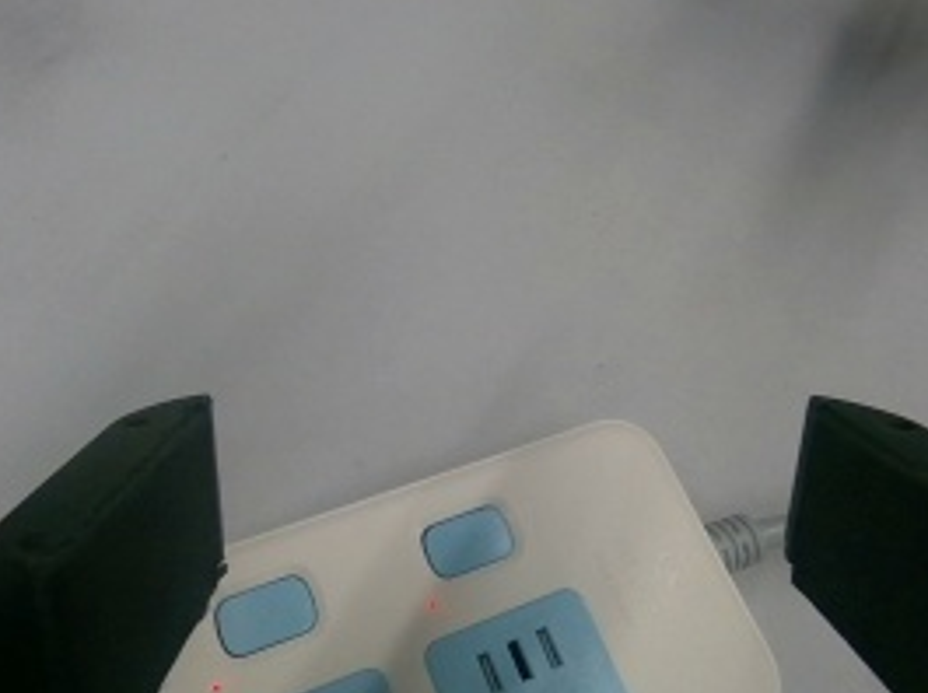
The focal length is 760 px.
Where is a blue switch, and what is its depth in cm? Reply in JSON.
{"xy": [467, 540], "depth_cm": 15.8}
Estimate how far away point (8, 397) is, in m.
0.187
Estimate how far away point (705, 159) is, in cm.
25.7
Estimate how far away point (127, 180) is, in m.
0.220
